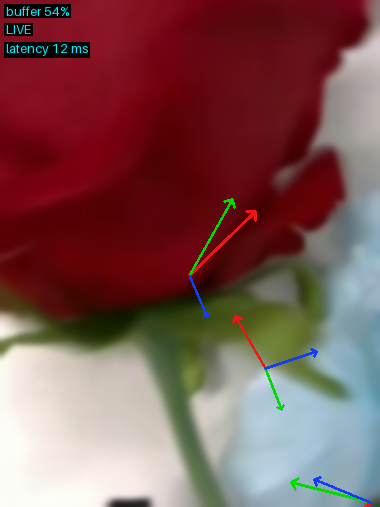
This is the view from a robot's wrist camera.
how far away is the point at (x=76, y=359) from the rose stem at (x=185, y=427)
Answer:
3.7 cm
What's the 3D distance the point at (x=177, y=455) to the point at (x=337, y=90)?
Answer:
10.9 cm
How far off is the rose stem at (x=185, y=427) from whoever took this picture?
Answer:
11.9 cm
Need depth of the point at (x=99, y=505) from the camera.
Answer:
12.3 cm
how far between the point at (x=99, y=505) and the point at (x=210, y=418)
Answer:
4.3 cm
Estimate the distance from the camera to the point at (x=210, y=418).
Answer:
11.7 cm
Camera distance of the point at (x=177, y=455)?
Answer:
12.0 cm
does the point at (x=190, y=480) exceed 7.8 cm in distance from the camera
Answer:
yes
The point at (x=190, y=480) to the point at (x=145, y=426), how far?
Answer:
2.0 cm
